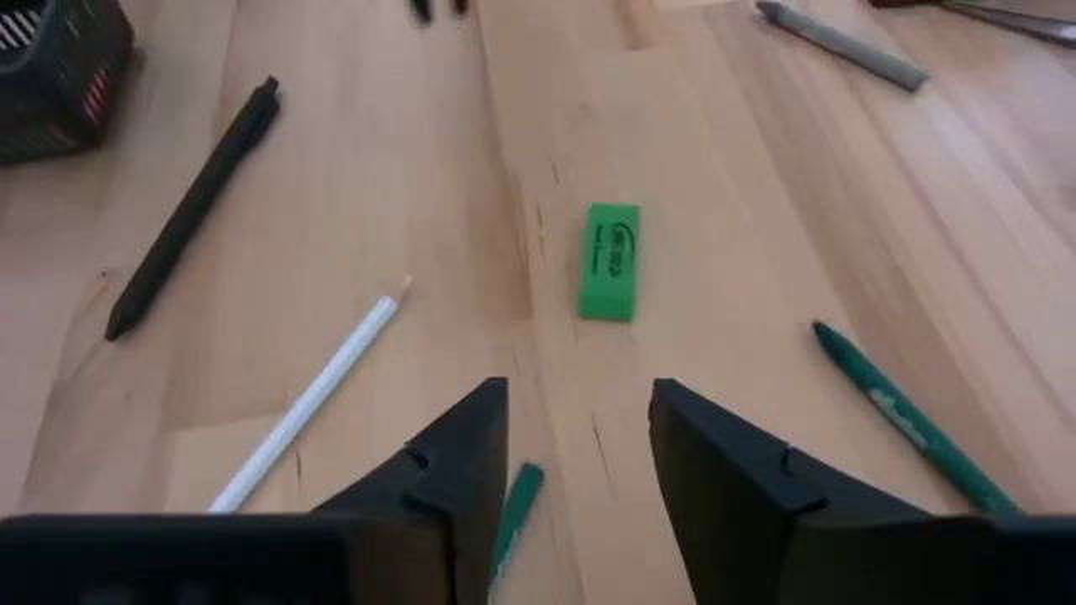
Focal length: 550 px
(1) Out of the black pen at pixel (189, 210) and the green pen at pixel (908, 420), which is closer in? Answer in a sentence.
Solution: In this photo, of the black pen at pixel (189, 210) and the green pen at pixel (908, 420), the one closer to the camera is the green pen.
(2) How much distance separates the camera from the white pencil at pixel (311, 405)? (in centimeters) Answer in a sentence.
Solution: Seen from the camera, the white pencil at pixel (311, 405) lies at a depth of 19.0 centimeters.
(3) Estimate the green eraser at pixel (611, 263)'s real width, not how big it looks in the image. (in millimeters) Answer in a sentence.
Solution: The width of the green eraser at pixel (611, 263) is 20 millimeters.
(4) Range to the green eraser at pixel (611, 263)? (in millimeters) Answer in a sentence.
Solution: Measured from the camera, the green eraser at pixel (611, 263) is 205 millimeters away.
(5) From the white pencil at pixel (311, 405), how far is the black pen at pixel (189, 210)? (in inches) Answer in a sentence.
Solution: The distance of the white pencil at pixel (311, 405) from the black pen at pixel (189, 210) is about 4.4 inches.
